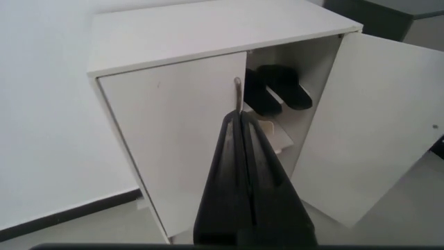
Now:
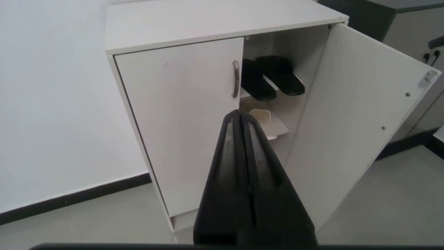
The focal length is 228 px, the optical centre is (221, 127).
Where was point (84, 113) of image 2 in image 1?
[74, 129]
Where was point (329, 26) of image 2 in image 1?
[341, 35]
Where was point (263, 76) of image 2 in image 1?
[267, 87]
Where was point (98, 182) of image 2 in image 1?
[92, 198]
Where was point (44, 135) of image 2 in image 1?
[31, 152]
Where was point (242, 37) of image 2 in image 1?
[245, 52]
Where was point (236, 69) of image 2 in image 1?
[238, 85]
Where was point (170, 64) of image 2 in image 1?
[164, 84]
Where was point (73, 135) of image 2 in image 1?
[63, 151]
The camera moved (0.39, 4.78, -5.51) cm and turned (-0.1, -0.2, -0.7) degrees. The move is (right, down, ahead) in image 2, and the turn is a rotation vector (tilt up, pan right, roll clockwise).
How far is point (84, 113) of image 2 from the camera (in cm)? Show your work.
Same point in image 1: (74, 129)
Lens distortion: small
Corrected for the turn = (74, 129) rotated by (0.1, 0.2, 0.7) degrees = (75, 127)
Parallax in y = 127 − 113 = 14 px
Pixels from centre = 127 − 127 = 0 px
Depth = (focal length × move down − pixels from centre × move ahead) ÷ parallax = (228 × 4.78 − 0 × (-5.51)) ÷ 14 = (1089.84 − 0) ÷ 14 = 1089.84 ÷ 14 = 77.8 cm
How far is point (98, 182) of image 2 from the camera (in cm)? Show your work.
Same point in image 1: (92, 198)
Lens distortion: small
Corrected for the turn = (92, 198) rotated by (0.1, 0.2, 0.7) degrees = (92, 196)
Parallax in y = 196 − 182 = 14 px
Pixels from centre = 196 − 127 = 69 px
Depth = (focal length × move down − pixels from centre × move ahead) ÷ parallax = (228 × 4.78 − 69 × (-5.51)) ÷ 14 = (1089.84 − (-380.19)) ÷ 14 = 1470.03 ÷ 14 = 105.0 cm
